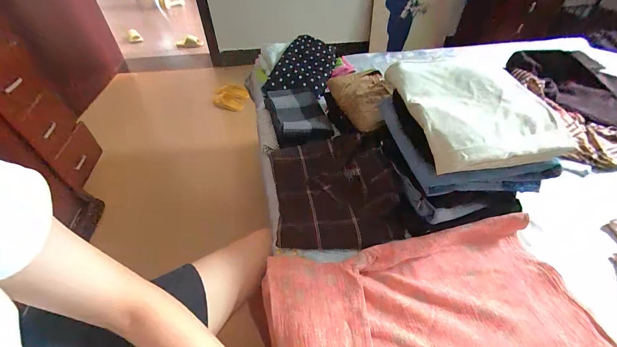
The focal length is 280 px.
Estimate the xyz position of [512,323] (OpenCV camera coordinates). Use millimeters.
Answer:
(333, 244, 459)

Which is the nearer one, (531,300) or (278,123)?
(531,300)

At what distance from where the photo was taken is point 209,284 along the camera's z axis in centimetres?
50.9

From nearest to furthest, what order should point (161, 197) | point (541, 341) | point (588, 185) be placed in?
point (541, 341) → point (588, 185) → point (161, 197)

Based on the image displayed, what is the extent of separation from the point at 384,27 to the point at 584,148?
1994 millimetres

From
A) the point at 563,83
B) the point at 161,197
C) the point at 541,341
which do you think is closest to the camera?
the point at 541,341

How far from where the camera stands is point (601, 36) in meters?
1.201

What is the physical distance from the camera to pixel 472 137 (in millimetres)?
439

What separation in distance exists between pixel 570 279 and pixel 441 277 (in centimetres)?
23.7

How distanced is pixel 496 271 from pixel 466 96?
12.78 inches

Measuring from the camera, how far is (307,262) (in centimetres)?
53.9

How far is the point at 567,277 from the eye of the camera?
1.706ft

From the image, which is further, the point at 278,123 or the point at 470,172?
the point at 278,123

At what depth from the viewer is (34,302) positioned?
271 millimetres

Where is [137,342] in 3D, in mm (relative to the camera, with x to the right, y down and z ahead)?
(-213, 210, 350)

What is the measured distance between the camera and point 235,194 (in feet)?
7.069

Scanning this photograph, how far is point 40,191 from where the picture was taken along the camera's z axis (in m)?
0.265

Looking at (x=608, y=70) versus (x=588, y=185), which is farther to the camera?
(x=608, y=70)

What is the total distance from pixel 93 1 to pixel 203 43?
0.693 m

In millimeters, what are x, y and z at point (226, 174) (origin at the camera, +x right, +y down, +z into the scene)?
(-610, 8, 2086)

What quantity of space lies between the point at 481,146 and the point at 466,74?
0.633ft

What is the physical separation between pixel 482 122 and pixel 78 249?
0.571 meters

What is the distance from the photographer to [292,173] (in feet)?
2.214
